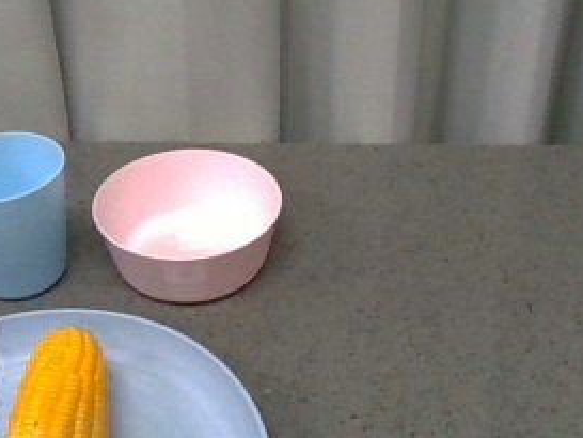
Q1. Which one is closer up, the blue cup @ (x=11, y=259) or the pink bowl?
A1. The blue cup.

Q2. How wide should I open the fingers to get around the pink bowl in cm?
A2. 11.3 cm.

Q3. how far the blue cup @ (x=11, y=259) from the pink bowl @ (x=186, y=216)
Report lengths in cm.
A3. 13.0 cm.

